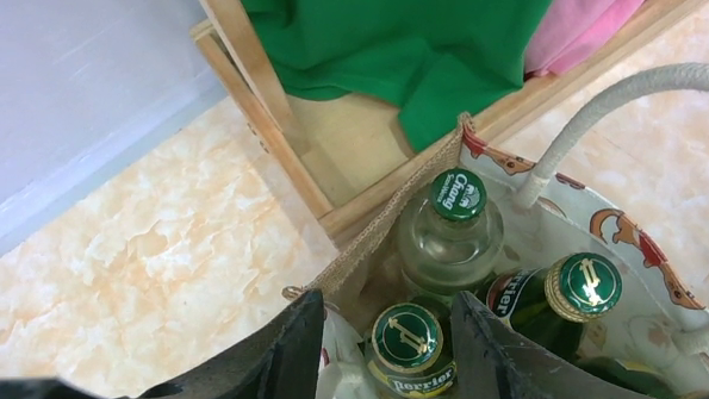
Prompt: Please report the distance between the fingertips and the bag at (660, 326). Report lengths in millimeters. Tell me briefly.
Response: Approximately 182 mm.

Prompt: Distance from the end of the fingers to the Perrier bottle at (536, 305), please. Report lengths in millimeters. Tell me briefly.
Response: Approximately 105 mm.

